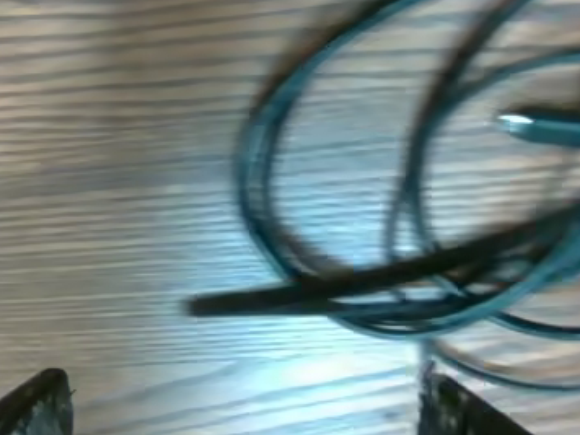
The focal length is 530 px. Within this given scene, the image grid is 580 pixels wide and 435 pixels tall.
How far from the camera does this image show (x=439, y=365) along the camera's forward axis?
0.717 ft

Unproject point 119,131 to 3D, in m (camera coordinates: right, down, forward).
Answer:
(-0.054, -0.028, 0.165)

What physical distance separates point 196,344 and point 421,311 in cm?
8.8

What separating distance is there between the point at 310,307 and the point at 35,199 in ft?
0.348

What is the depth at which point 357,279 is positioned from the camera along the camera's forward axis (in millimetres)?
195

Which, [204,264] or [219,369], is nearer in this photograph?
[204,264]

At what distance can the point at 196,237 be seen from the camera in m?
0.185

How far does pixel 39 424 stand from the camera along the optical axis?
79mm

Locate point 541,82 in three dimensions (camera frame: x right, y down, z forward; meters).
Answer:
(0.075, -0.040, 0.162)

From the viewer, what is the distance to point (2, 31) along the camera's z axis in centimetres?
14.9

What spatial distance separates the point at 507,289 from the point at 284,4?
12.3 centimetres

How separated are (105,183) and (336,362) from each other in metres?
0.115

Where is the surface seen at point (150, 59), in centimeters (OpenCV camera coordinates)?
(-4.2, -4.7, 15.4)

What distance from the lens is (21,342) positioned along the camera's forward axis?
0.680ft

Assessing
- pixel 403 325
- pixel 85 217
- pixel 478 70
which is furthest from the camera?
pixel 403 325

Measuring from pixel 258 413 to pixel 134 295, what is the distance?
0.256 feet

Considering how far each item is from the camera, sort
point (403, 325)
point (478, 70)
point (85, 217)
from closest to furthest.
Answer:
point (478, 70) < point (85, 217) < point (403, 325)

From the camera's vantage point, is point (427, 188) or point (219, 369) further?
point (219, 369)

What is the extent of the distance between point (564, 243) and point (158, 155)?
0.138 m

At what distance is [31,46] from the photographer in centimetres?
15.1

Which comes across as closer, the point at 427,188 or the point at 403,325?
the point at 427,188

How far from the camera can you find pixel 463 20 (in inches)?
6.00

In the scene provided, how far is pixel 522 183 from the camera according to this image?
17.9 cm
